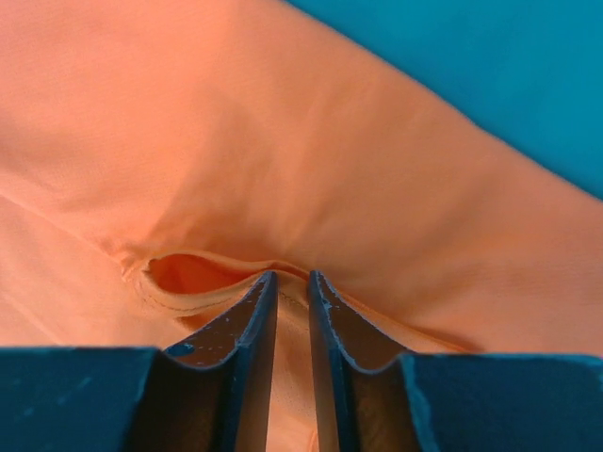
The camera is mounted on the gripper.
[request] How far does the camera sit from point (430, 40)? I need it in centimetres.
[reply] 12.4
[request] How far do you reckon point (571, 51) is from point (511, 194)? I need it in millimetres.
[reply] 49
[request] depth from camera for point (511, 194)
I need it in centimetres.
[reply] 12.8
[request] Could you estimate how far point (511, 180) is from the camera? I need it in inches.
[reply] 5.0
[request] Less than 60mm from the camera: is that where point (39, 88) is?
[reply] No
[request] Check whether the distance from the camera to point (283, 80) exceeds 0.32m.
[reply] No
